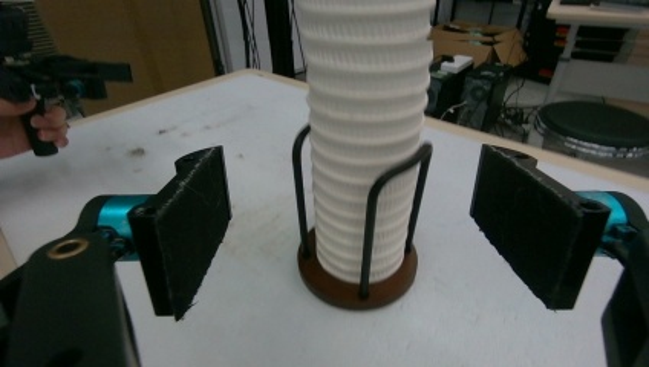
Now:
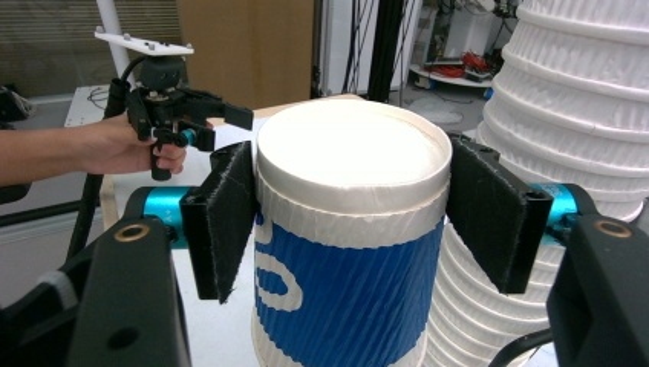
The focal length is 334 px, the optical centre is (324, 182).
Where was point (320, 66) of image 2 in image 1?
[222, 59]
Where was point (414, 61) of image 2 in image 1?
hidden
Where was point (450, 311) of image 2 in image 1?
[329, 181]
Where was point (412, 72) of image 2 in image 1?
hidden
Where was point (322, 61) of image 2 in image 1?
[222, 53]
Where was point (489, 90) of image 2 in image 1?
hidden
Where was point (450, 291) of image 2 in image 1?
[324, 162]
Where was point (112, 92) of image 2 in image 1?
out of view
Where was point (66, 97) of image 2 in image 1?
out of view
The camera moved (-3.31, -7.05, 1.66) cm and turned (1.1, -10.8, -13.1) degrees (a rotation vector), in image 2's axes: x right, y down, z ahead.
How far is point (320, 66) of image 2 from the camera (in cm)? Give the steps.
Same point in image 1: (222, 59)
Lens distortion: small
Corrected for the turn = (222, 59) rotated by (-1.1, 10.8, 13.1) degrees = (316, 58)
Disparity in y = 58 - 66 = -8 px, too small to triangulate
Estimated depth ≈ 218.8 cm
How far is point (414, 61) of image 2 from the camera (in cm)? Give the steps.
Same point in image 1: hidden, so can't triangulate
Estimated depth ≈ 305.6 cm
